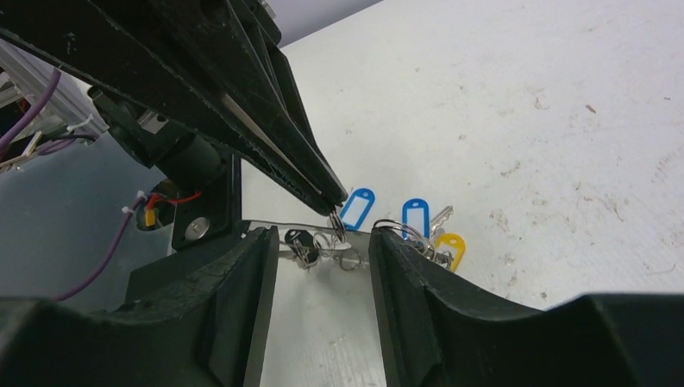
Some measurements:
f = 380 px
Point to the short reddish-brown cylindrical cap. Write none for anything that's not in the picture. none
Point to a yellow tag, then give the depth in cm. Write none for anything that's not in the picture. column 452, row 242, 29.6 cm
